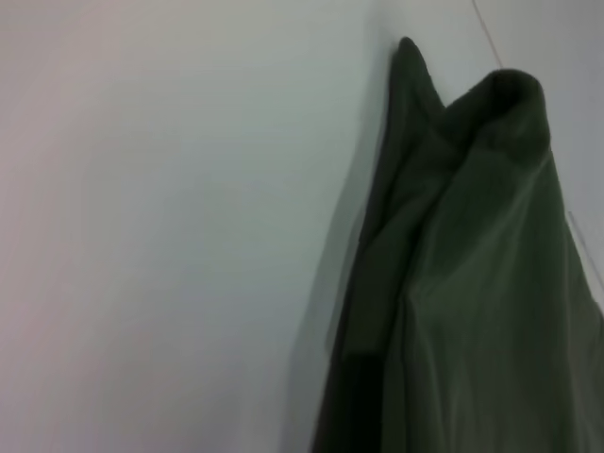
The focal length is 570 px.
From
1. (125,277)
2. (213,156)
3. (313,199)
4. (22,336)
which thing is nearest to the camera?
(22,336)

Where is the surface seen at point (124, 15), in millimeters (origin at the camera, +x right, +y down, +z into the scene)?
(-43, -54, 146)

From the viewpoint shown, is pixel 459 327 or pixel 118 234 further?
pixel 459 327

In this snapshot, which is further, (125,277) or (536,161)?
(536,161)

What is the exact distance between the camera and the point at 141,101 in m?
0.15

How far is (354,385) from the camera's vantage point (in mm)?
193

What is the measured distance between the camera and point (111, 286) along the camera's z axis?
13.1 centimetres

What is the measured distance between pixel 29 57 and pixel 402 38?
187mm

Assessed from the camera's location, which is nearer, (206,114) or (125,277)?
(125,277)

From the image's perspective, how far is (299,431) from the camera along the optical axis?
17.5 centimetres

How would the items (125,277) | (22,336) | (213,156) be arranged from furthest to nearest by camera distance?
(213,156) → (125,277) → (22,336)

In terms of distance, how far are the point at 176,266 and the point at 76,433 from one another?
0.148 feet

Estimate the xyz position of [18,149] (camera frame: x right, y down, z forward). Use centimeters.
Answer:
(-5.7, -1.7, 11.9)

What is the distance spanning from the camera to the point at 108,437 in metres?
0.12

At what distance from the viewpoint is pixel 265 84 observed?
18.8cm

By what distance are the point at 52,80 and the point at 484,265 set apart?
0.18 m

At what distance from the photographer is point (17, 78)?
121 millimetres

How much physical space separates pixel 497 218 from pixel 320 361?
8.8cm

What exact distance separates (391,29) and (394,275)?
0.13m

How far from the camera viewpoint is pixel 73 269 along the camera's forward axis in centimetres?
12.4

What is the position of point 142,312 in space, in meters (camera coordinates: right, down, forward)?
(-0.036, 0.020, 0.136)

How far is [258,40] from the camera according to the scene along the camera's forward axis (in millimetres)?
188
